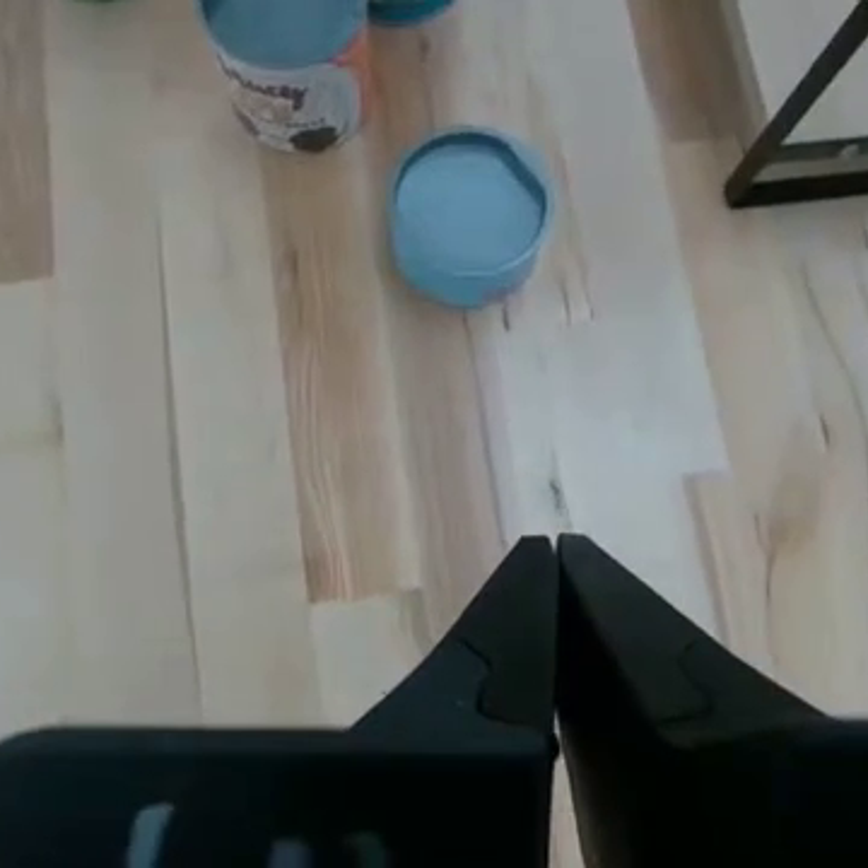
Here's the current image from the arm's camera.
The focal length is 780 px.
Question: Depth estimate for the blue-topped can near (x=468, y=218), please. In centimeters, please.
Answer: 31.0 cm

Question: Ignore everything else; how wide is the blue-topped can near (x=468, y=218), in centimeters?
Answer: 6.5 cm

